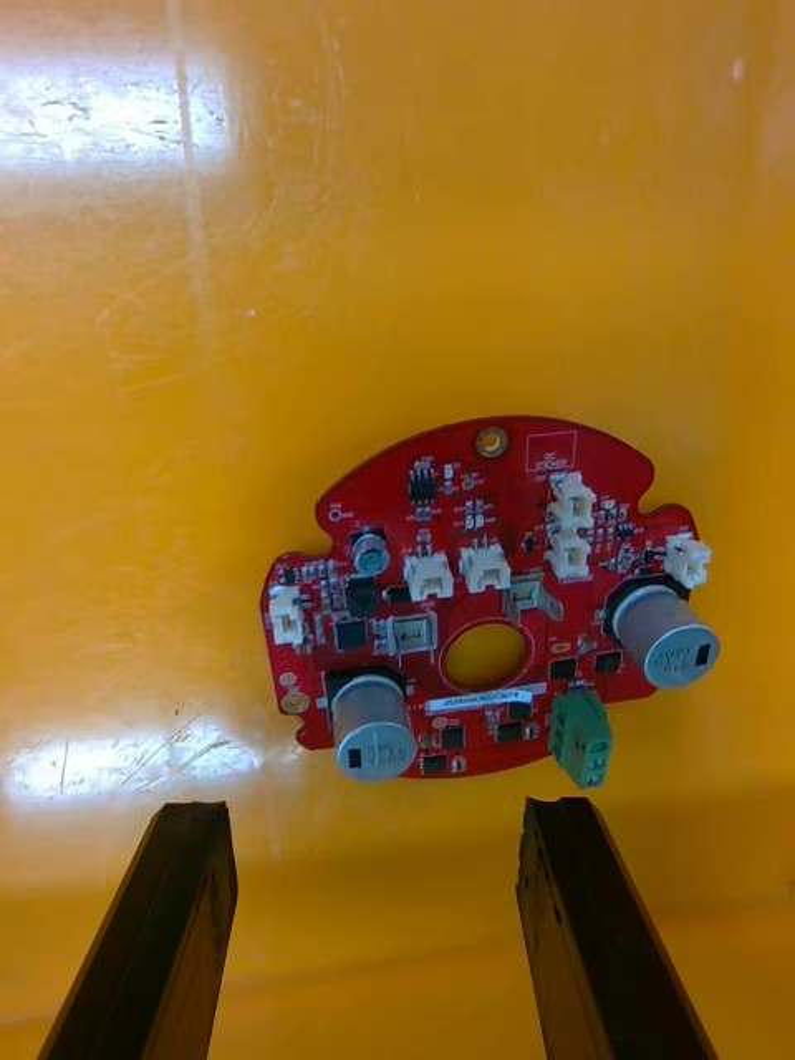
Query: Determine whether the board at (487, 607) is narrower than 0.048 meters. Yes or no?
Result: no
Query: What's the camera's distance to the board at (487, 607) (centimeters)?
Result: approximately 13.5 centimeters
